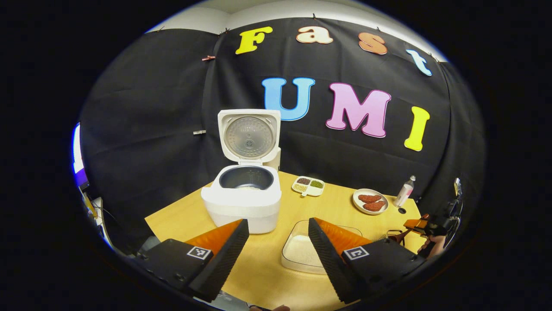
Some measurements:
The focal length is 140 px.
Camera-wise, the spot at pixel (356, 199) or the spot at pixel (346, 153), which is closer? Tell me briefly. The spot at pixel (356, 199).
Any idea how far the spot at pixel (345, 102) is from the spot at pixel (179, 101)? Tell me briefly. I'd say 107.2 cm.
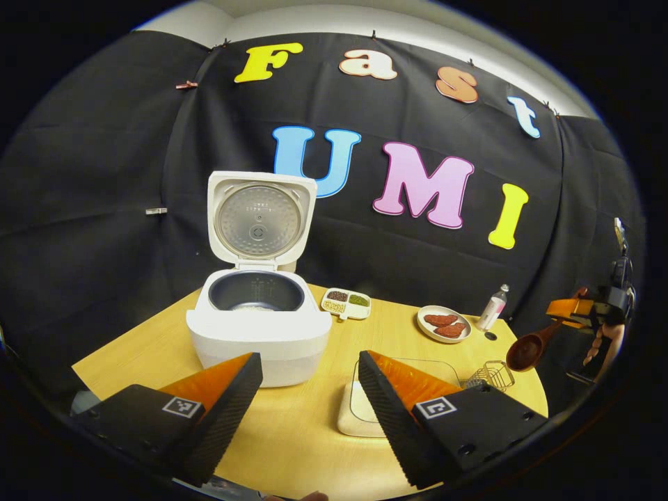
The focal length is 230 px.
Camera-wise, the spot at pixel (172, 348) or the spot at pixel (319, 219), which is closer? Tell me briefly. The spot at pixel (172, 348).
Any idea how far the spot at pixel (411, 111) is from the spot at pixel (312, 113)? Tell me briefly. I'd say 37.5 cm.
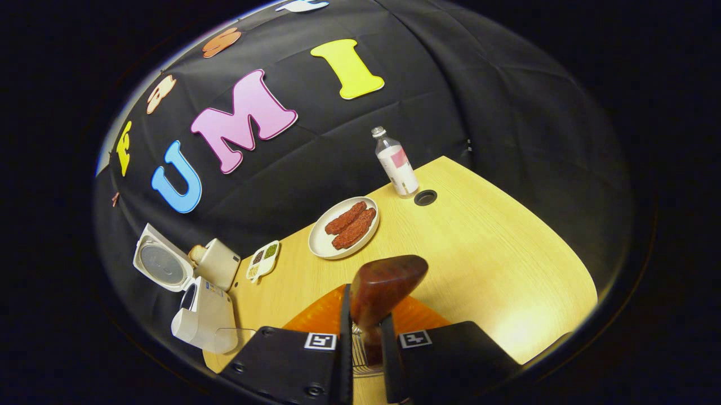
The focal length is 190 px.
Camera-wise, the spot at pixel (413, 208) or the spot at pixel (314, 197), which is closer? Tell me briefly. The spot at pixel (413, 208).
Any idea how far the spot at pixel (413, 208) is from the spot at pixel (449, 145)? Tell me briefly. I'd say 46.8 cm.
